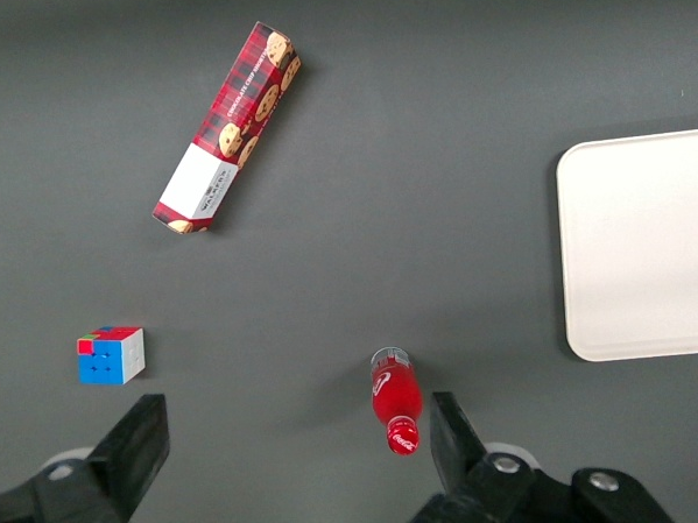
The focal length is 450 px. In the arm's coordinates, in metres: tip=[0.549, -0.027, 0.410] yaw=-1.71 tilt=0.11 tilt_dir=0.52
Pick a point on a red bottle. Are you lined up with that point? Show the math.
Red bottle: at (395, 402)
Going straight down, the gripper lands at: (340, 266)
Gap right in the image ~ 0.060 m
Gap up in the image ~ -0.128 m
Image right, in the arm's axes = (cos(yaw), sin(yaw)) = (cos(-1.71), sin(-1.71)) = (-0.139, -0.990)
Image up, in the arm's axes = (-sin(yaw), cos(yaw)) = (0.990, -0.139)
Move = gap right * image right + gap up * image up = 0.060 * (-0.139, -0.990) + (-0.128) * (0.990, -0.139) = (-0.135, -0.042) m
Target = tip + move = (0.549, -0.027) + (-0.135, -0.042) = (0.414, -0.069) m
Distance to move = sqrt((-0.135)**2 + (-0.042)**2) = 0.141 m
Lined up (within 0.02 m)? 0.141 >= 0.02, so no
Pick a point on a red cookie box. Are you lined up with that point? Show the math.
Red cookie box: at (230, 127)
Going straight down, the gripper lands at: (340, 266)
Gap right in the image ~ -0.110 m
Gap up in the image ~ 0.157 m
Image right, in the arm's axes = (cos(yaw), sin(yaw)) = (cos(-1.71), sin(-1.71)) = (-0.139, -0.990)
Image up, in the arm's axes = (-sin(yaw), cos(yaw)) = (0.990, -0.139)
Move = gap right * image right + gap up * image up = -0.110 * (-0.139, -0.990) + 0.157 * (0.990, -0.139) = (0.171, 0.087) m
Target = tip + move = (0.549, -0.027) + (0.171, 0.087) = (0.720, 0.060) m
Distance to move = sqrt(0.171**2 + 0.087**2) = 0.192 m
Lined up (within 0.02 m)? 0.192 >= 0.02, so no
